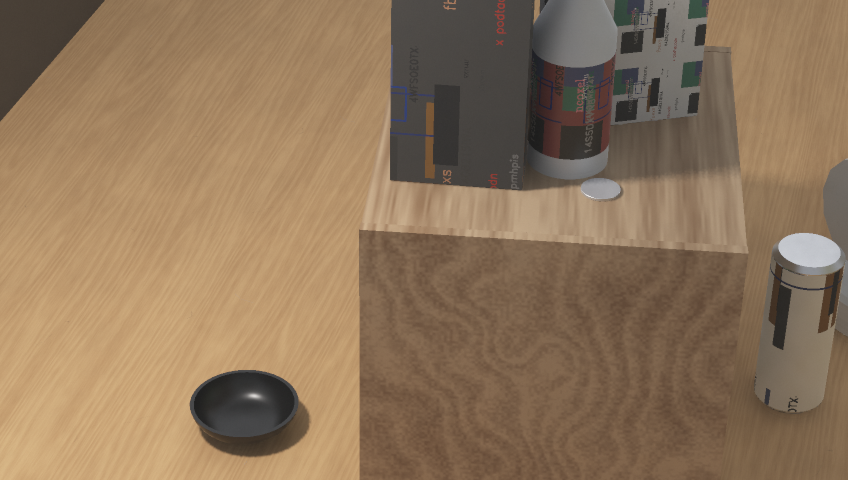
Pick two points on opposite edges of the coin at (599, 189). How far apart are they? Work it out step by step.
Physical size ≈ 2.5 cm
Opposite edges: (581, 189), (620, 189)
Size in pixels = 620 - 581 = 39 px
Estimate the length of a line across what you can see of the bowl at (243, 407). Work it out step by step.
Physical size ≈ 7.9 cm
Opposite edges: (190, 407), (297, 407)
Size in pixels = 297 - 190 = 107 px
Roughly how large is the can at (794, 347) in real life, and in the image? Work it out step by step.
Physical size ≈ 14.0 cm
Opposite edges: (784, 412), (812, 234)
Size in pixels = √((812 - 784)² + (412 - 234)²) = 180 px
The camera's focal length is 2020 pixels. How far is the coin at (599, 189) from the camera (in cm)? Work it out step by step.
Depth = focal length × physical size / size in pixels = 2020 × 2.5 / 39 = 129.5 cm
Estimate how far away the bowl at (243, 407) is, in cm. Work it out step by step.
Depth = focal length × physical size / size in pixels = 2020 × 7.9 / 107 = 149.1 cm
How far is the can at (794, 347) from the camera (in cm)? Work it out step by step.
Depth = focal length × physical size / size in pixels = 2020 × 14.0 / 180 = 157.1 cm
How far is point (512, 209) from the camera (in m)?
1.281
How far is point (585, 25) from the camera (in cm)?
125.7
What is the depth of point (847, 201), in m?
1.568
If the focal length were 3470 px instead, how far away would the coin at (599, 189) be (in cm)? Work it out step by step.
Depth = focal length × physical size / size in pixels = 3470 × 2.5 / 39 = 222.4 cm
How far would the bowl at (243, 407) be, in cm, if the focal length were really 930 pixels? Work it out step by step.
Depth = focal length × physical size / size in pixels = 930 × 7.9 / 107 = 68.7 cm
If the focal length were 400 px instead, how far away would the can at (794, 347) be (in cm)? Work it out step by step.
Depth = focal length × physical size / size in pixels = 400 × 14.0 / 180 = 31.1 cm
